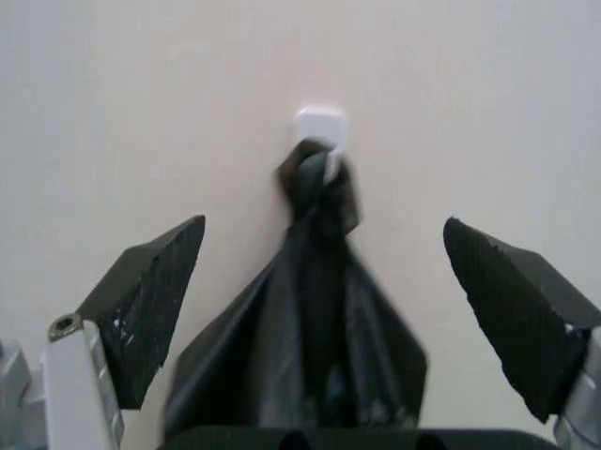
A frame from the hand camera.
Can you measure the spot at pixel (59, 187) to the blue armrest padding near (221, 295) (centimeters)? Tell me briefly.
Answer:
I can't spot any blue armrest padding.
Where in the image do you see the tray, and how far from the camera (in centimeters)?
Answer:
I can't tell, because I don't see any tray.
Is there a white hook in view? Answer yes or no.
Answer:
Yes.
